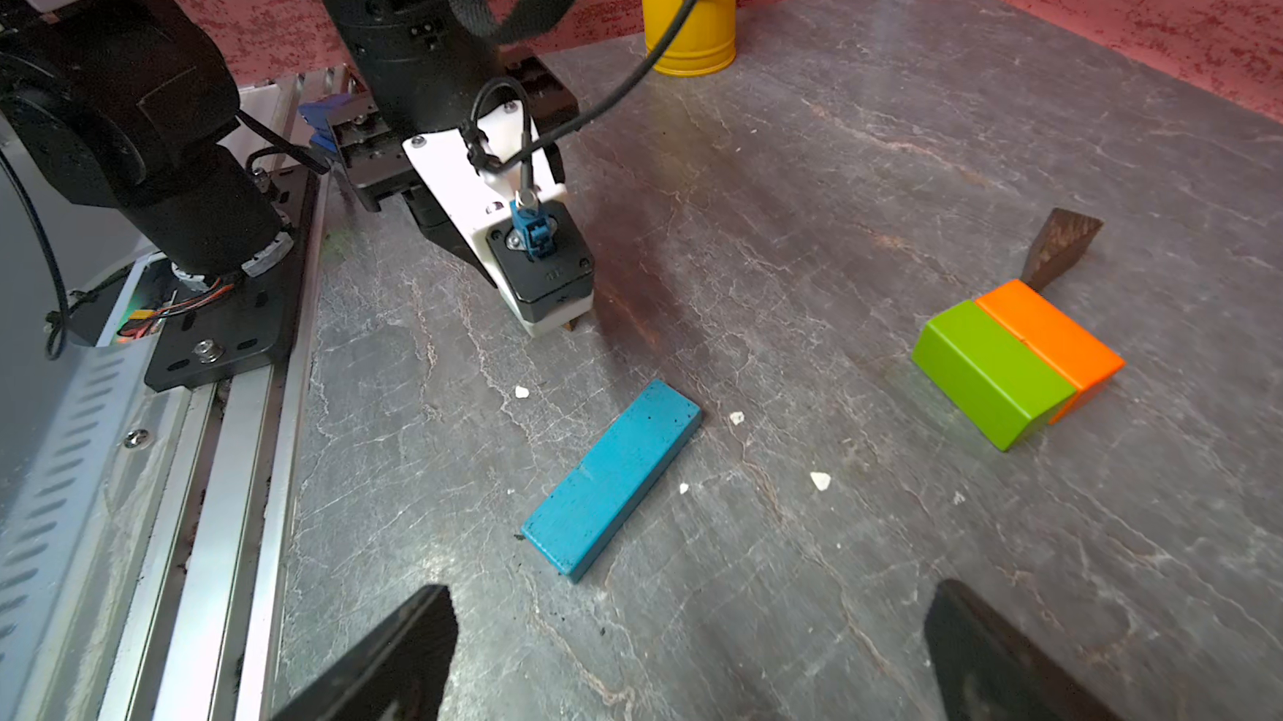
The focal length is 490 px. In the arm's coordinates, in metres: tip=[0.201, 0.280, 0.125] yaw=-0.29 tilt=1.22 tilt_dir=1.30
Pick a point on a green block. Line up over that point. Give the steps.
Green block: at (995, 378)
Going straight down, the gripper lands at: (702, 717)
Offset right in the picture: about 0.136 m
Offset up in the picture: about 0.111 m
Picture right, in the arm's axes = (cos(yaw), sin(yaw)) = (cos(-0.29), sin(-0.29)) = (0.958, -0.286)
Picture up, in the arm's axes = (-sin(yaw), cos(yaw)) = (0.286, 0.958)
Move = offset right * picture right + offset up * picture up = 0.136 * (0.958, -0.286) + 0.111 * (0.286, 0.958) = (0.162, 0.067) m
Goal = tip + move = (0.201, 0.280) + (0.162, 0.067) = (0.363, 0.347) m
Distance to move = sqrt(0.162^2 + 0.067^2) = 0.175 m
Lined up already (within 0.02 m)? 0.175 >= 0.02, so no
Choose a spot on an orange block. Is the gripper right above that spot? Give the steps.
Orange block: at (1068, 348)
Going straight down, the gripper lands at: (702, 717)
Offset right in the picture: about 0.174 m
Offset up in the picture: about 0.125 m
Picture right, in the arm's axes = (cos(yaw), sin(yaw)) = (cos(-0.29), sin(-0.29)) = (0.958, -0.286)
Picture up, in the arm's axes = (-sin(yaw), cos(yaw)) = (0.286, 0.958)
Move = offset right * picture right + offset up * picture up = 0.174 * (0.958, -0.286) + 0.125 * (0.286, 0.958) = (0.202, 0.070) m
Goal = tip + move = (0.201, 0.280) + (0.202, 0.070) = (0.403, 0.350) m
Distance to move = sqrt(0.202^2 + 0.070^2) = 0.214 m
Lined up (within 0.02 m)? 0.214 >= 0.02, so no
